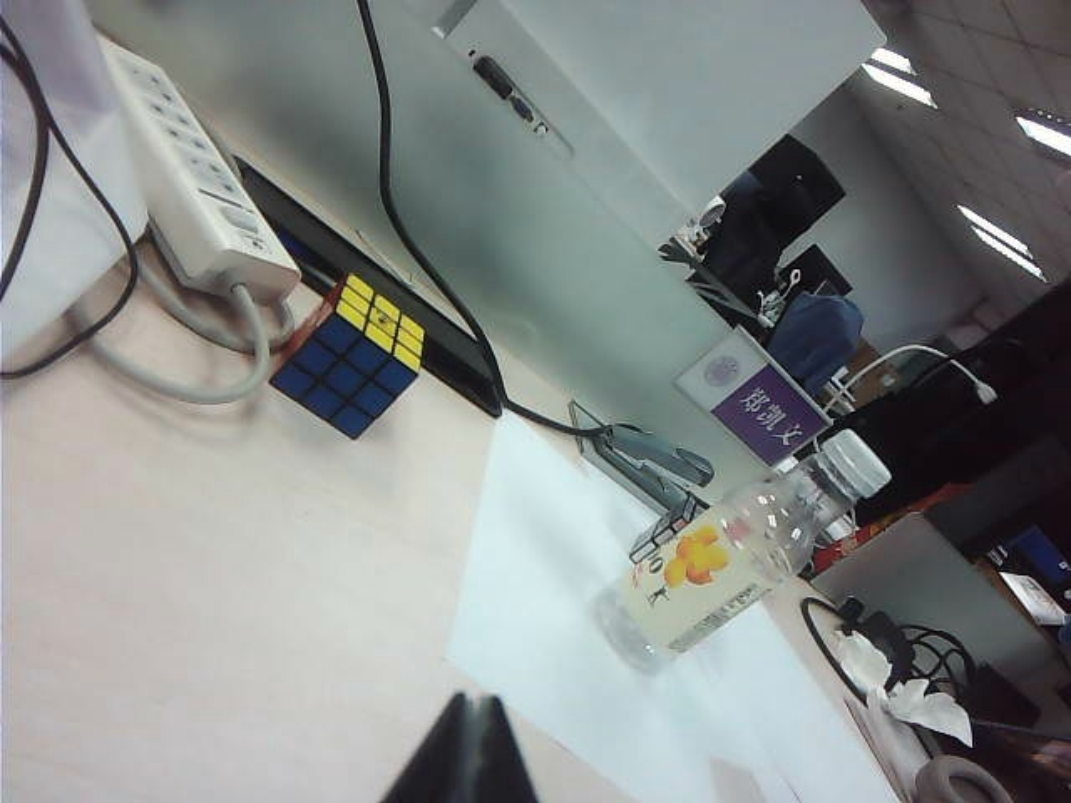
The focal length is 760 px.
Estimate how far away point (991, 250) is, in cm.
577.9
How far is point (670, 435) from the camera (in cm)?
83.3
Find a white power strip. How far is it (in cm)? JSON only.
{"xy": [225, 246], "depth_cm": 38.6}
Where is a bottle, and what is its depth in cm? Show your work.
Position in the image: (690, 584)
Endpoints: (609, 640), (874, 455)
Size in the image = √((874 - 609)² + (640 - 455)²) = 323 px
True size ≈ 20.7 cm
Distance = focal length × true size / size in the image = 760 × 20.7 / 323 = 48.7 cm
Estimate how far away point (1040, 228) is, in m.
5.21
